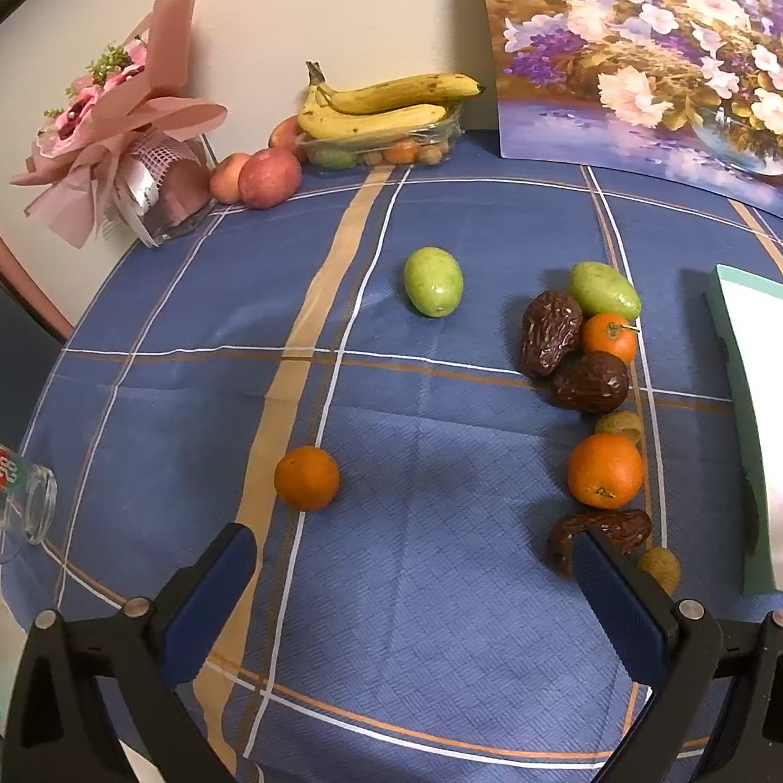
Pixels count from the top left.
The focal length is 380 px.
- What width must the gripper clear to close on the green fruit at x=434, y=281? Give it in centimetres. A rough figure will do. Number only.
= 4
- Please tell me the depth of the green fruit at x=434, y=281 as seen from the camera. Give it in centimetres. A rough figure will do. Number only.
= 23
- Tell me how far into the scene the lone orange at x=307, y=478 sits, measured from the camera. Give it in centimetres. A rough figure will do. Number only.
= 18
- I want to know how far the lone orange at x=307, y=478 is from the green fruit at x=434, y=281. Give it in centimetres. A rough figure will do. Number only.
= 14
